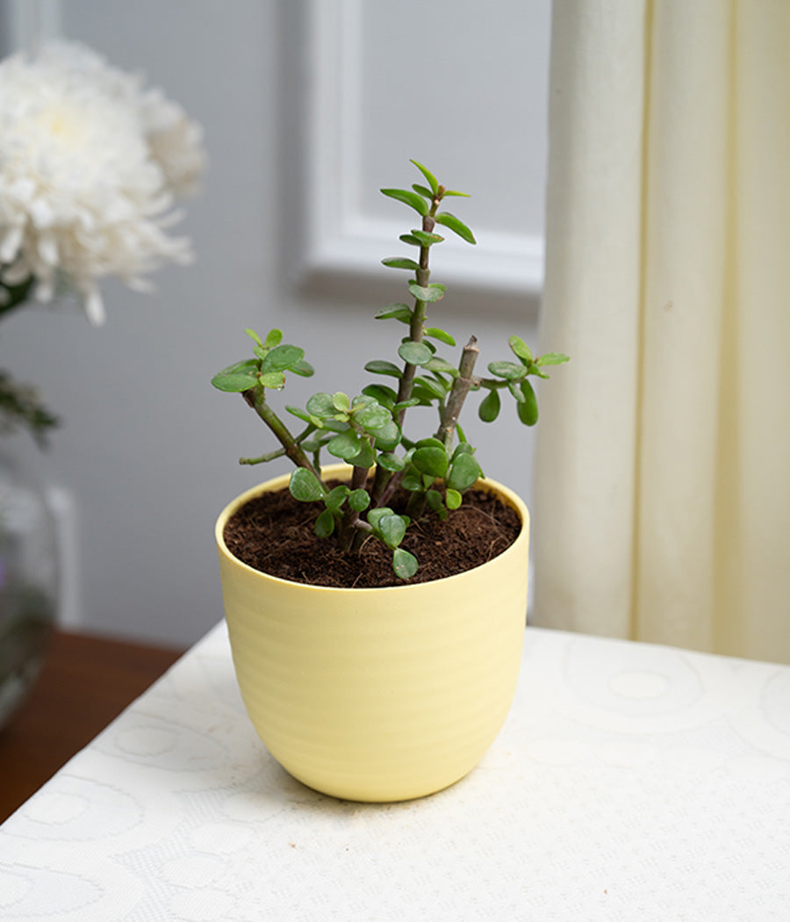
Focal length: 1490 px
Could you estimate how far the jade plant located at (388, 407) is from the camera?
1: 46.9in
2: 22.2in
2
The spot at (132, 149) is further than the plant stem located at (409, 370) by how much?
1: 9.7in
2: 6.6in
2
I want to know how far the plant branch located at (458, 392) is from the camera.
1: 22.7in
2: 34.9in
1
For the log: distance between the plant branch located at (458, 392) and the plant stem located at (409, 370)?
1: 0.8in
2: 1.6in
1
